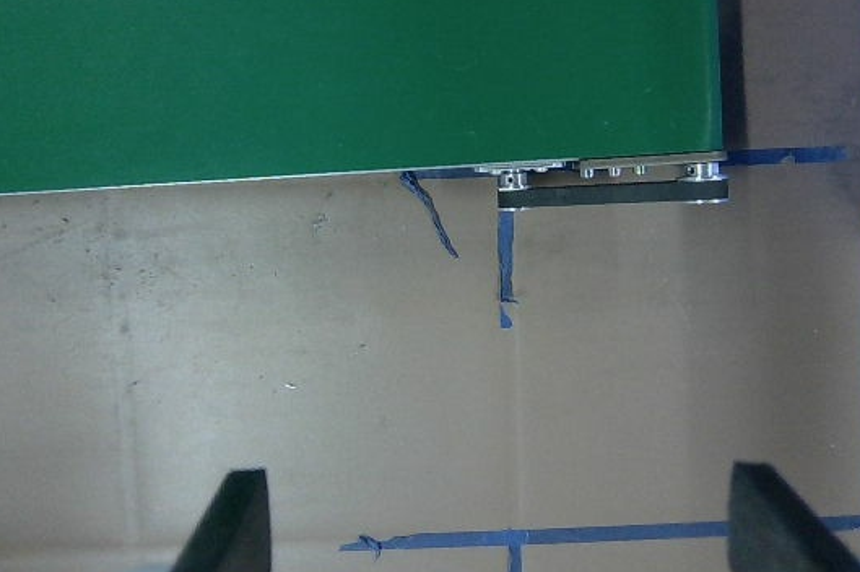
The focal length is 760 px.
Input: From the tips of the fingers, how far is it to the long green conveyor belt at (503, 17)?
Output: The fingertips are 29 cm from the long green conveyor belt.
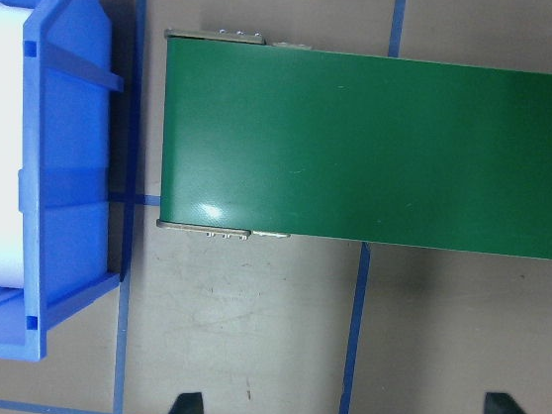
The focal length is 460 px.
Input: From the tips of the fingers, how far is it to the long green conveyor belt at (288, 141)?
Output: The fingertips are 26 cm from the long green conveyor belt.
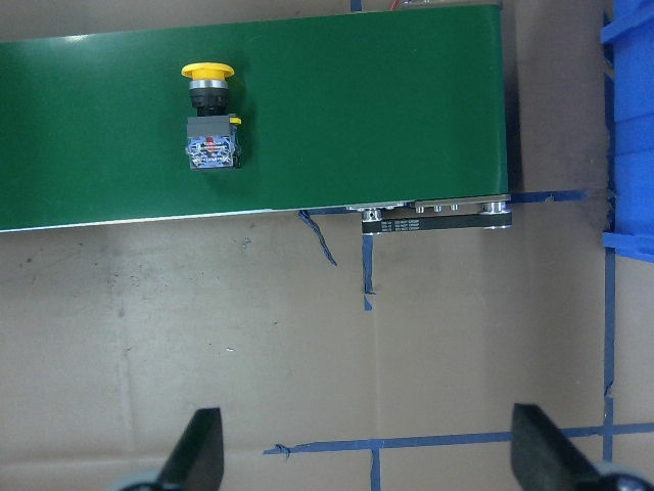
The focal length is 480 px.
Input: From the tips of the fingers, how far is it to the long green conveyor belt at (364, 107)?
Output: The fingertips are 28 cm from the long green conveyor belt.
